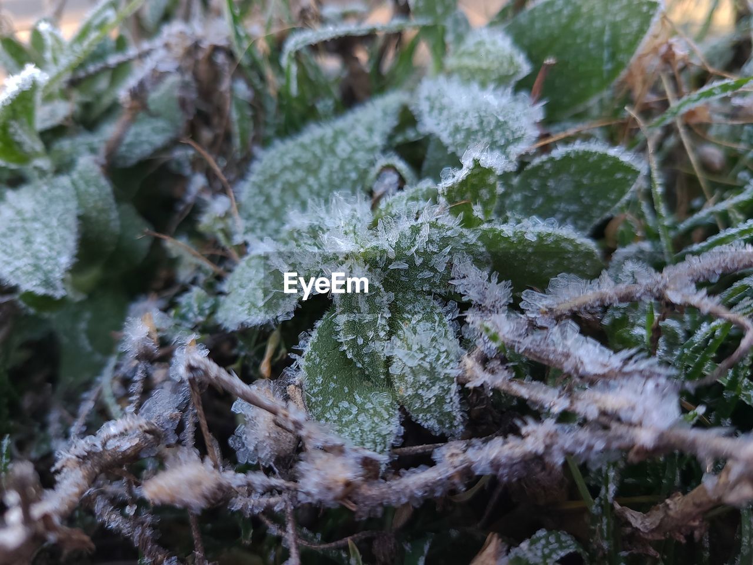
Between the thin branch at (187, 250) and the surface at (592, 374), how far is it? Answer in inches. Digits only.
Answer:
2.5
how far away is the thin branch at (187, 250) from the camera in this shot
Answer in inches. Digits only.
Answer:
4.4
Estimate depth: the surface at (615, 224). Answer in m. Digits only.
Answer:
0.107
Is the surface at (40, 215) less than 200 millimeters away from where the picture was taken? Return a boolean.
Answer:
True
